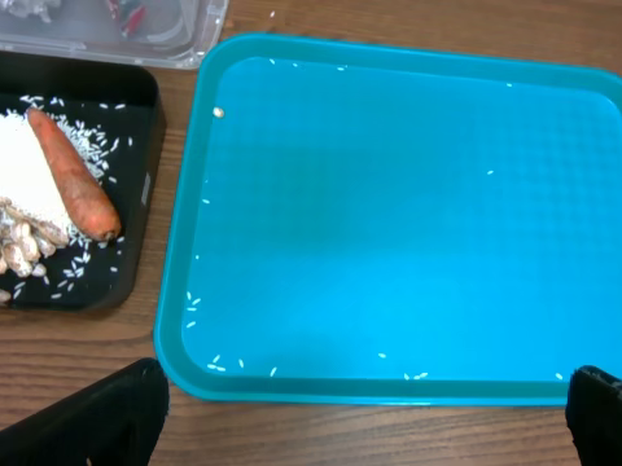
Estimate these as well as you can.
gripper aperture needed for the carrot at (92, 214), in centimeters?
2.3 centimeters
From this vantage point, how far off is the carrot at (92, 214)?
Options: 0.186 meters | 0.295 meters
0.295 meters
